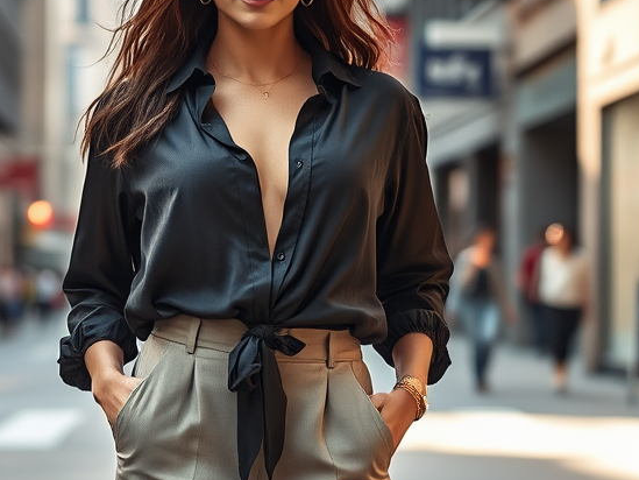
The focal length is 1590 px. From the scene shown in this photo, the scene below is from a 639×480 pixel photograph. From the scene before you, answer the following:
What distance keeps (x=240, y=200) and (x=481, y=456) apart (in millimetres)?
8446

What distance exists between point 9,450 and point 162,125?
29.2ft

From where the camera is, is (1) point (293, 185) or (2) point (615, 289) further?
(2) point (615, 289)

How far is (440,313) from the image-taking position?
2.76m

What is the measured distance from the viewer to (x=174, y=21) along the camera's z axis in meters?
2.78

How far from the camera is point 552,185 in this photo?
25296 millimetres

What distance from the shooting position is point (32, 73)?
3101 inches

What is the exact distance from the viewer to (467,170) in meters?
31.4

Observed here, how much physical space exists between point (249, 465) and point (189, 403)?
154mm

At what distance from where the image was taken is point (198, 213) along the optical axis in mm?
2511

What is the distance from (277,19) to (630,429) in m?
10.5

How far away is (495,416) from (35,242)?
62.7 meters

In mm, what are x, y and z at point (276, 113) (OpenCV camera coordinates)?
(-71, -209, 2637)

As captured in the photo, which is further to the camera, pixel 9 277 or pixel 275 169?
pixel 9 277

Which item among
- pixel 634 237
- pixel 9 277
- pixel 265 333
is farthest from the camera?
pixel 9 277

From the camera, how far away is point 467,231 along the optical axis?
32.0 metres

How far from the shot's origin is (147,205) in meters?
2.61

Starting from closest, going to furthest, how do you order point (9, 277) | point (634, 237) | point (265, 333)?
point (265, 333) → point (634, 237) → point (9, 277)

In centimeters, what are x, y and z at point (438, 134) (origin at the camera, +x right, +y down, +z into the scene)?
(260, -231, 3513)

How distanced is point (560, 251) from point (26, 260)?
62338mm

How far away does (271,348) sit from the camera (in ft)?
8.02

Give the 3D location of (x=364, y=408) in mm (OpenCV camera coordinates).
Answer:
(72, 267, 2528)

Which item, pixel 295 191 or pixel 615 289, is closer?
pixel 295 191
